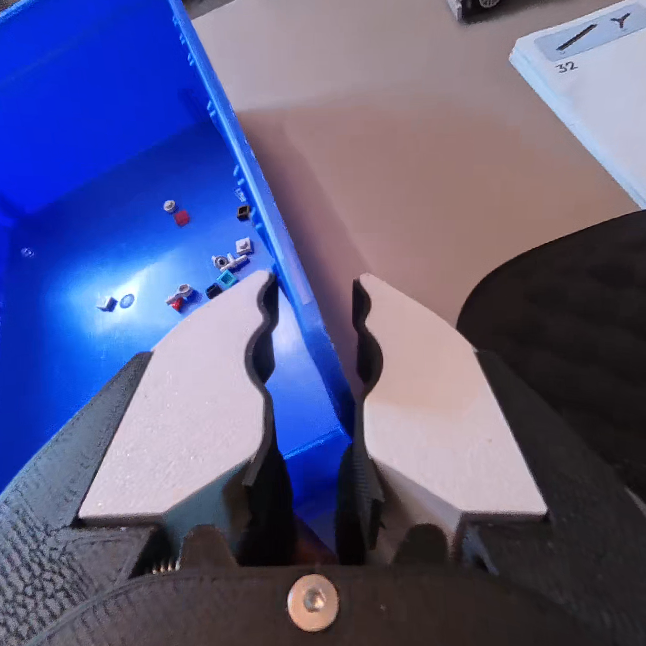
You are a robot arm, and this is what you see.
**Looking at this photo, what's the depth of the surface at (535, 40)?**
About 233 millimeters

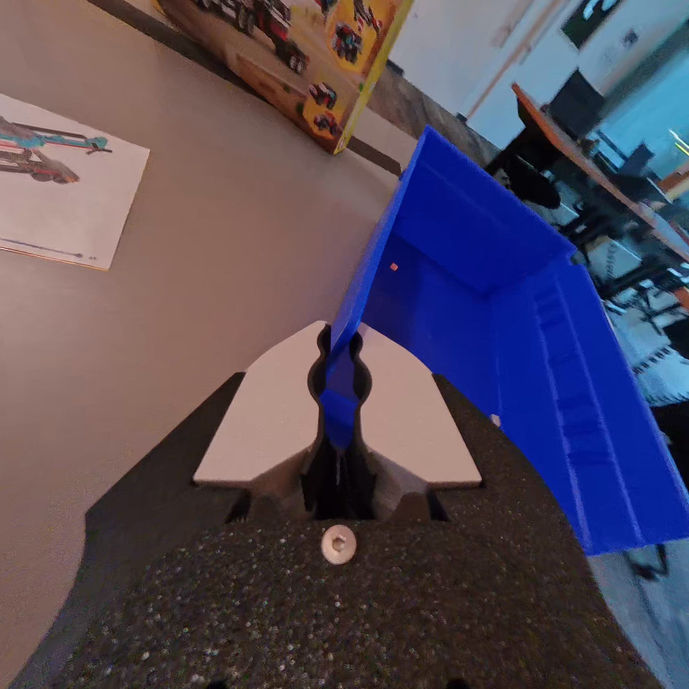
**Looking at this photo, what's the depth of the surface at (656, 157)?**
About 3852 millimeters

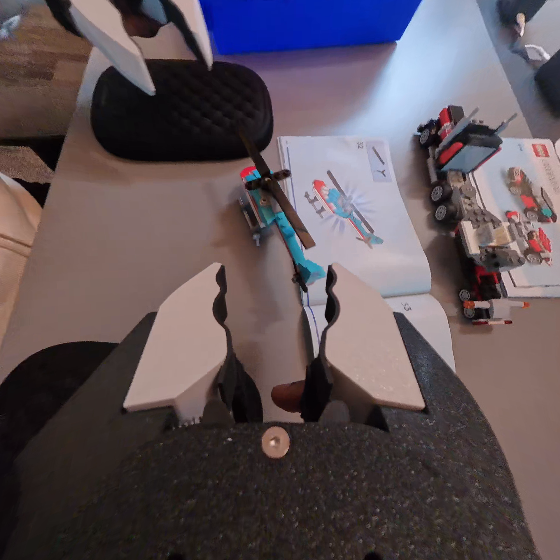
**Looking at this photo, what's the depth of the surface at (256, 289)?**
About 215 millimeters

